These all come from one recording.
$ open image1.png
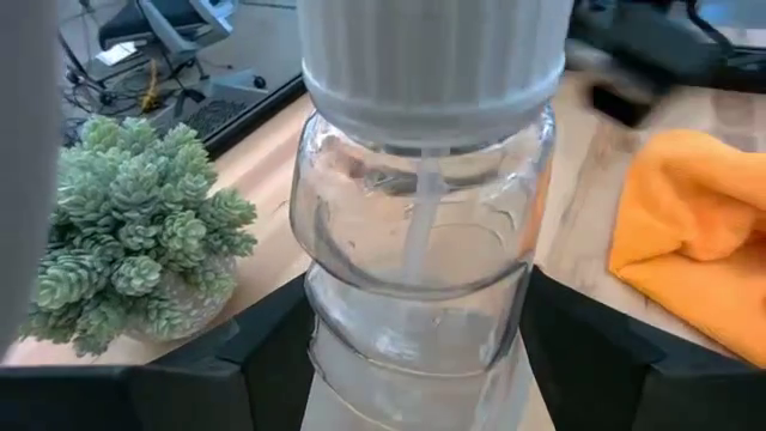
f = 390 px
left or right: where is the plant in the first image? Left.
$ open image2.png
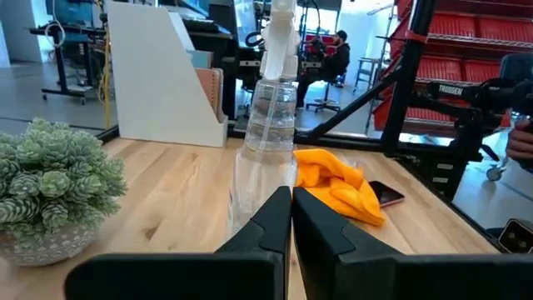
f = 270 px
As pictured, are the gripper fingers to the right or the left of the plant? Right.
